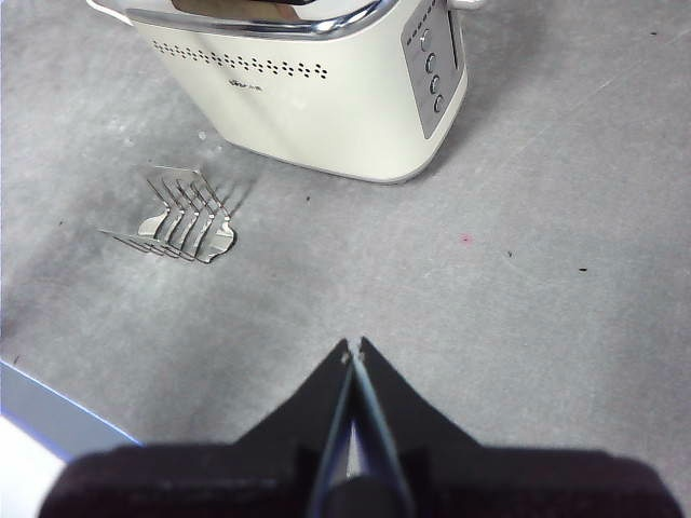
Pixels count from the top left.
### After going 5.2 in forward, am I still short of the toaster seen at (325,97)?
yes

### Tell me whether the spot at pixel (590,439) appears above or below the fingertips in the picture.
below

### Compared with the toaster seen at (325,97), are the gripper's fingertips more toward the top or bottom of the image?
bottom

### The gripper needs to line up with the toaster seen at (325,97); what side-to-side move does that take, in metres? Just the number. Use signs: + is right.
-0.021

